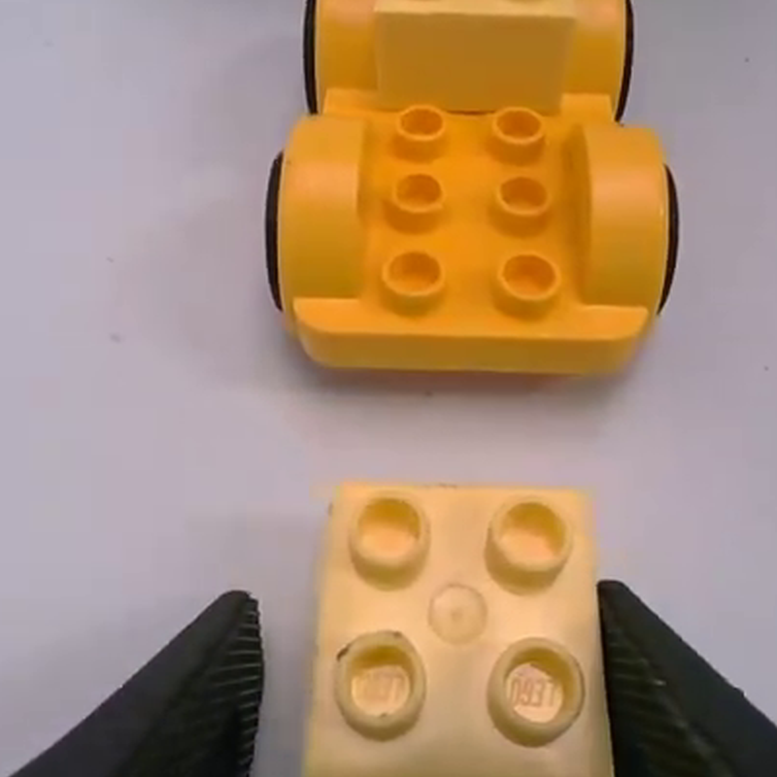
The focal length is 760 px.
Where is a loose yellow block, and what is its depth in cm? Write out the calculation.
Position in the image: (455, 744)
Edges: (315, 647), (599, 647)
Size in the image = 599 - 315 = 284 px
Real size: about 3.1 cm
Distance from the camera = focal length * real size / size in the image = 760 * 3.1 / 284 = 8.3 cm
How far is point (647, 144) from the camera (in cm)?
11.1
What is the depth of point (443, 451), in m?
0.118
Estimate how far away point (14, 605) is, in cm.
10.4
